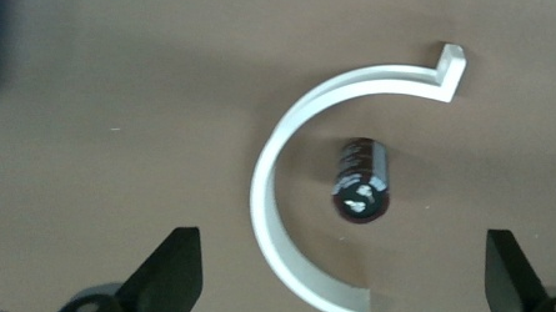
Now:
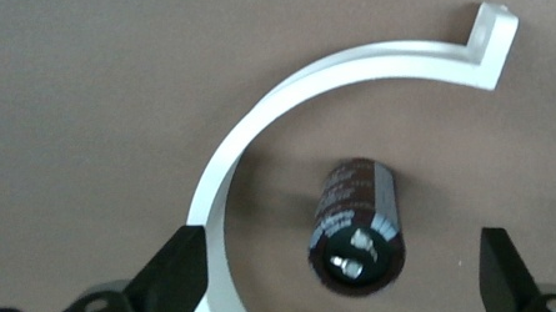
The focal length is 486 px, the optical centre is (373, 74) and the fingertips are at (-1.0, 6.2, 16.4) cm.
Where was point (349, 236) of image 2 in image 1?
[356, 188]
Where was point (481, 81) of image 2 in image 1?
[441, 97]
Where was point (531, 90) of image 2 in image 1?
[478, 99]
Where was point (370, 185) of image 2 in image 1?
[370, 157]
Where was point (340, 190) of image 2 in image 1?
[351, 160]
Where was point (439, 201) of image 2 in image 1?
[415, 166]
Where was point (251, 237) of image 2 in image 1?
[291, 186]
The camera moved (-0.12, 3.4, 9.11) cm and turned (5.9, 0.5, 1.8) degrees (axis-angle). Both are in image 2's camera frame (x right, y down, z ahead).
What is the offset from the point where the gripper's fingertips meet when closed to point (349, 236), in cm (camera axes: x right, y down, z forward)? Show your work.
Match in image 1: (356, 188)
Lens distortion: small
Without the rotation = (356, 188) rotated by (-5.9, -0.5, -1.8) degrees = (356, 243)
Shift in x = 356 − 349 = 7 px, too small to triangulate
Estimated depth ≈ 14.0 cm
Right of the camera = (x − centre x) × depth / focal length = (349 − 373) × 14.0 / 486 = -0.7 cm
Down from the camera = (y − centre y) × depth / focal length = (236 − 74) × 14.0 / 486 = 4.7 cm
From the fingertips = (right, down, depth) − fingertips = (-0.7, 4.7, 14.0) − (-1.0, 6.2, 16.4) = (0.3, -1.5, -2.4) cm
Between the fingers? maybe
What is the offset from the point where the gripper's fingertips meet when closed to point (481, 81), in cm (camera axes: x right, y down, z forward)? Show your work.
Match in image 1: (441, 97)
Lens distortion: small
Without the rotation = (441, 97) rotated by (-5.9, -0.5, -1.8) degrees = (439, 145)
Shift in y = 145 − 81 = 64 px
Pixels from centre = 145 − 74 = 71 px
Depth = (focal length × move down − pixels from centre × move ahead) / shift = (486 × 3.4 − 71 × 9.11) / 64 = (1652.4 − 646.81) / 64 = 1005.59 / 64 = 15.7 cm
Right of the camera = (x − centre x) × depth / focal length = (481 − 373) × 15.7 / 486 = 3.5 cm
Down from the camera = (y − centre y) × depth / focal length = (81 − 74) × 15.7 / 486 = 0.2 cm
From the fingertips = (right, down, depth) − fingertips = (3.5, 0.2, 15.7) − (-1.0, 6.2, 16.4) = (4.5, -6.0, -0.7) cm
Between the fingers? no
